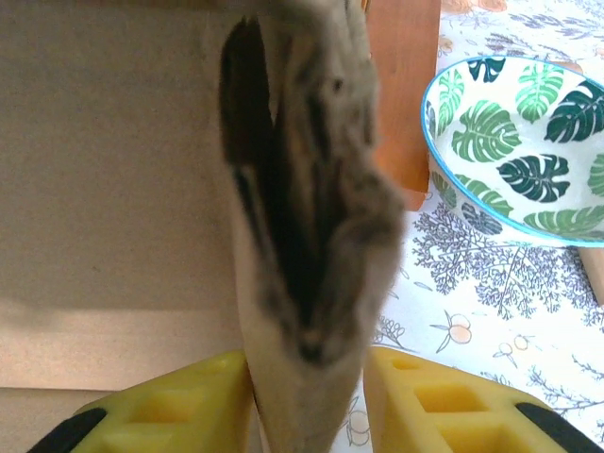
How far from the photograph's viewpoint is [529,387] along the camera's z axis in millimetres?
170

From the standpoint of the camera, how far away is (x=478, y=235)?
21.2 cm

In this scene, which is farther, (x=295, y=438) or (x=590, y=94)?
(x=590, y=94)

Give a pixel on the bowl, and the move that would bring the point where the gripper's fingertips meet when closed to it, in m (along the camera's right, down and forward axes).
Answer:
[528, 142], offset (0.138, -0.088, 0.134)

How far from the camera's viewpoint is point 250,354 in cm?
8.2

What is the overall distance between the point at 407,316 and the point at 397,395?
0.124 metres

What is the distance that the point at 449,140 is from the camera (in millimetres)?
222

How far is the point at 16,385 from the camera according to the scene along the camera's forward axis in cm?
13.8

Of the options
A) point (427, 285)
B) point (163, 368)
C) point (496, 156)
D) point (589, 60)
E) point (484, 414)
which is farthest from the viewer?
point (589, 60)

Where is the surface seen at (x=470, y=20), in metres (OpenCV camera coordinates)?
(0.150, -0.186, 0.329)

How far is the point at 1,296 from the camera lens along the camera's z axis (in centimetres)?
10.1

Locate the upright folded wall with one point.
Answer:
(302, 189)

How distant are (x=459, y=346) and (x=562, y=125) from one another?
0.478 ft

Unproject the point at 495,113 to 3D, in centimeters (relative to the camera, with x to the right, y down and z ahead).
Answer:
(11.7, -6.9, 22.4)

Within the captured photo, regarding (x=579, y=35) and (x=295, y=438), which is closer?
(x=295, y=438)

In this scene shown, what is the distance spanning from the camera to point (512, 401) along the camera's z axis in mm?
64

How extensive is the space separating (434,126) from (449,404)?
0.526 feet

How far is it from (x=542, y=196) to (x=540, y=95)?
60mm

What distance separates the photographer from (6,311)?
10.6cm
